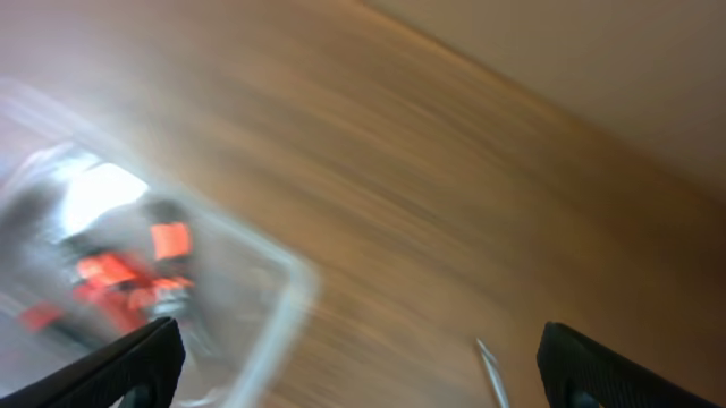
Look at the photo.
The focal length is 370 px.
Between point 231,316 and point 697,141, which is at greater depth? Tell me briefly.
Point 697,141 is deeper.
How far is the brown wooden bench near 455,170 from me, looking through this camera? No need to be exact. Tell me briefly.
I'd say 457 mm.
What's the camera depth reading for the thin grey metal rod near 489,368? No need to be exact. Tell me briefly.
408 mm, roughly.
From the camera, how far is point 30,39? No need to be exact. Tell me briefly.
394 mm.
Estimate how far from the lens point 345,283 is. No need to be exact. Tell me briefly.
Maybe 399 mm.
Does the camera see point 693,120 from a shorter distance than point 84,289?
no
